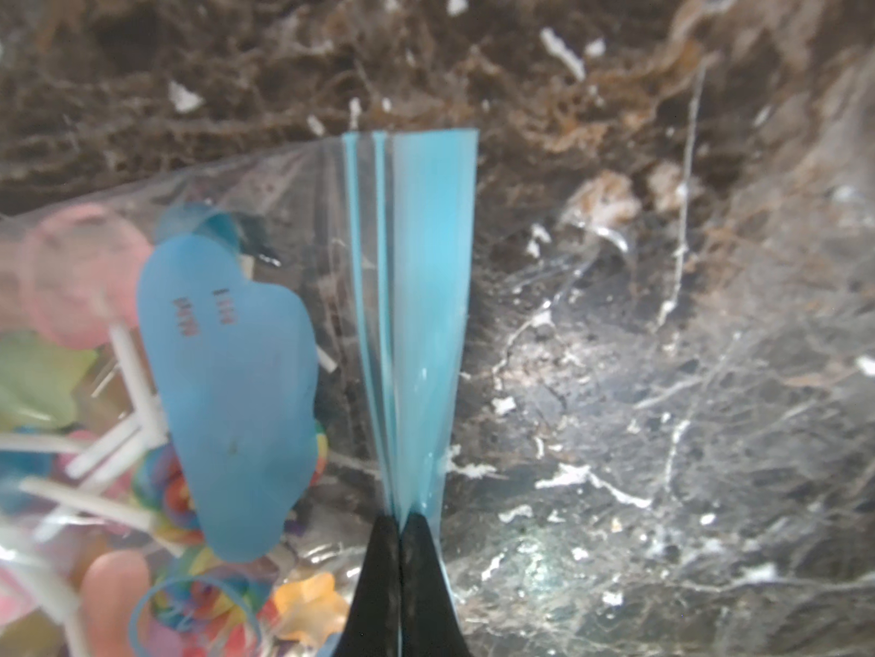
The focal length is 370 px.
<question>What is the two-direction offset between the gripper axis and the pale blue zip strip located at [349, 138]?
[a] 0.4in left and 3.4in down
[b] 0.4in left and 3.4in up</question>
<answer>[b] 0.4in left and 3.4in up</answer>
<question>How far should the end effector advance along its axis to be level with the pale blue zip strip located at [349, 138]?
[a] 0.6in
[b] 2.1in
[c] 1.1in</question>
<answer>[a] 0.6in</answer>
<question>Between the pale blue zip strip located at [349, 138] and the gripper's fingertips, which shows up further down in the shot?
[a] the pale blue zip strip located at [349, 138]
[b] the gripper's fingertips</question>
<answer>[b] the gripper's fingertips</answer>
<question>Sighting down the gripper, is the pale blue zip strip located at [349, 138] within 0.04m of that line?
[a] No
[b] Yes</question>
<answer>[a] No</answer>
